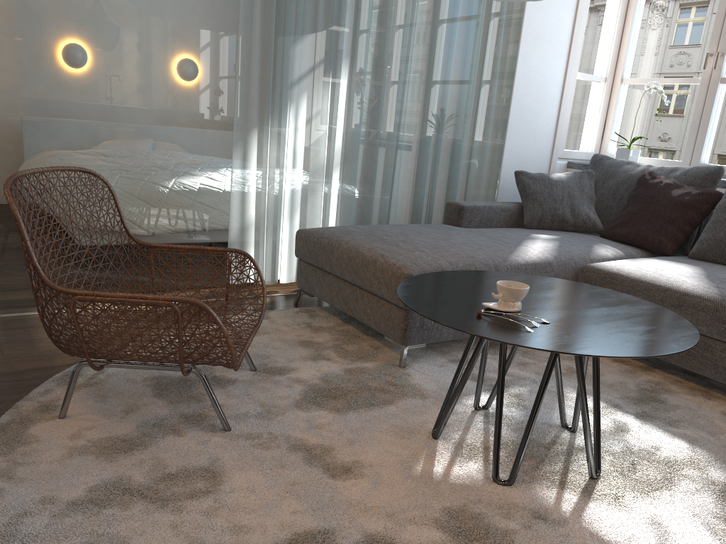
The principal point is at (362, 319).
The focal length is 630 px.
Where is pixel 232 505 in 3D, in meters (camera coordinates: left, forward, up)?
(0.32, 1.55, -0.46)

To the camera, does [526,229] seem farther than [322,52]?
Yes

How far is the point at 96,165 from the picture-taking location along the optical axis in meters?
2.75

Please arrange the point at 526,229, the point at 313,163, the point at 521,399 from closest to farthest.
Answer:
the point at 521,399, the point at 313,163, the point at 526,229

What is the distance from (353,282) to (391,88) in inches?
51.9

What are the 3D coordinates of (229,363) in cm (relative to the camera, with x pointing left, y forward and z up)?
(38, 180, -13)

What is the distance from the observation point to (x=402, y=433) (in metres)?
1.98

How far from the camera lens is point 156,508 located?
1.51 meters

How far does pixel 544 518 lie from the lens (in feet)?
5.28

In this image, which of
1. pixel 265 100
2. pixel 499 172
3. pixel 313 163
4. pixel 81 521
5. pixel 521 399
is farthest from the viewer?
pixel 499 172

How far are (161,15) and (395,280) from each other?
1.55 m

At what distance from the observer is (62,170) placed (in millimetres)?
2042

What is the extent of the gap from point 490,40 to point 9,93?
2.58 meters

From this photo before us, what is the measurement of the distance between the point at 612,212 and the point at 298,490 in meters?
2.76

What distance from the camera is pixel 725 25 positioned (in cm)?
372

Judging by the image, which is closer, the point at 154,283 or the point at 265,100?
the point at 154,283

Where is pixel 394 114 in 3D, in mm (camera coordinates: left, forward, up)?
(-176, 3498, 1143)

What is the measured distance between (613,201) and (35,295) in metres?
3.08

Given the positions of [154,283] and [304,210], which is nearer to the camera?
[154,283]

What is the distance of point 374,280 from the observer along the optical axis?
259 cm

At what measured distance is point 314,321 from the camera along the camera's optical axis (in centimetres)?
301

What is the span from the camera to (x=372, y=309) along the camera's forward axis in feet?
8.70

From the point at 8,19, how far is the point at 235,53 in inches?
36.7
